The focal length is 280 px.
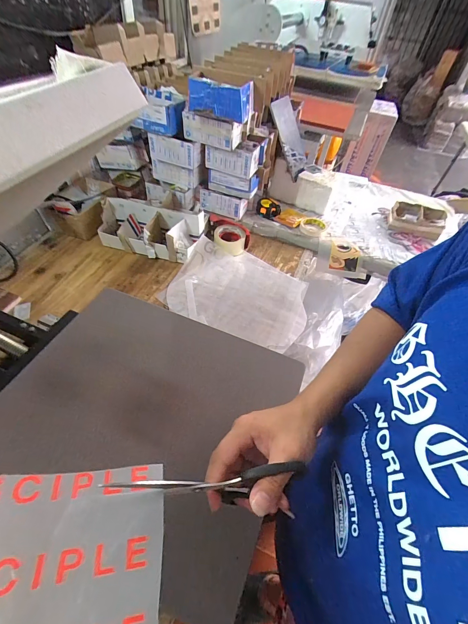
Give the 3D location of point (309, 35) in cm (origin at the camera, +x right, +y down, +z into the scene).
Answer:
(38.8, -141.7, 145.3)

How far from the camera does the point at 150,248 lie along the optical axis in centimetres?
87.1

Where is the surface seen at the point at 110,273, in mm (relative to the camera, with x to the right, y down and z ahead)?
(-368, -115, 846)

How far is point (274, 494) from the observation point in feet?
0.773

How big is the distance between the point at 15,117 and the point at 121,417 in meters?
0.400

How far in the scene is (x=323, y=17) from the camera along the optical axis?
1.391 m

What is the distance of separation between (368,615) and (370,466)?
4.14 inches

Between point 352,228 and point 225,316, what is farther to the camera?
point 352,228

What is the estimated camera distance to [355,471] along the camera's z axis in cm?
27.3

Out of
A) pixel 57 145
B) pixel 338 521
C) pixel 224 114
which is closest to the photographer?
pixel 57 145

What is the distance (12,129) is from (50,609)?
319mm

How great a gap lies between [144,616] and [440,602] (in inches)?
7.10

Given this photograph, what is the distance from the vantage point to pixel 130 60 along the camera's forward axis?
36.79 inches

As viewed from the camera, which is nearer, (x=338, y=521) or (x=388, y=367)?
(x=388, y=367)

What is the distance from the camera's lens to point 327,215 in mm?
1088

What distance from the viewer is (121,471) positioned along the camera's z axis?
0.234 m

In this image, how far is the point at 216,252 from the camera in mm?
903

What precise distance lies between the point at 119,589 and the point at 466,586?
20.8 cm

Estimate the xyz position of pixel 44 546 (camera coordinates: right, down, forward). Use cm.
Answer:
(-12.7, 15.8, 19.1)

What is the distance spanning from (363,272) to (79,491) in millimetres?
987

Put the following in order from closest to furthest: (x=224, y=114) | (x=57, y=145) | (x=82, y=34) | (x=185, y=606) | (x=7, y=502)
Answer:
(x=7, y=502), (x=57, y=145), (x=185, y=606), (x=224, y=114), (x=82, y=34)

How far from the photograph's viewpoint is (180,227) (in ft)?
2.878

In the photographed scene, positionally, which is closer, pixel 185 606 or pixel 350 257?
pixel 185 606
